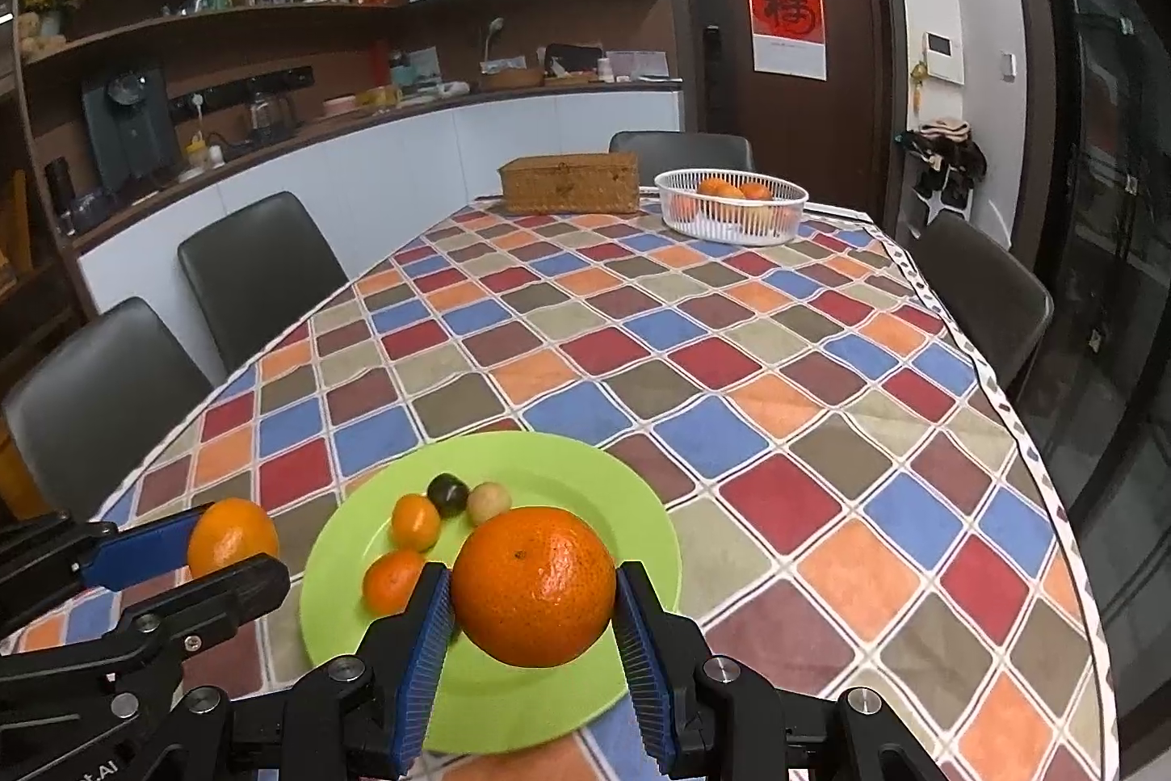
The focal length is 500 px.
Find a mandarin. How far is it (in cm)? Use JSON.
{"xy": [531, 593], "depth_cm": 10.6}
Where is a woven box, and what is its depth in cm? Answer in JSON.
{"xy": [554, 181], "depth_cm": 82.1}
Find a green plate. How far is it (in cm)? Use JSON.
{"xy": [491, 706], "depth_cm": 21.2}
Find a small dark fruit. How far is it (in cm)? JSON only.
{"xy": [446, 491], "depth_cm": 31.0}
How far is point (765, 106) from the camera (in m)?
1.633
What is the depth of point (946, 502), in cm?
27.0
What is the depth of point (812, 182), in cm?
177.7
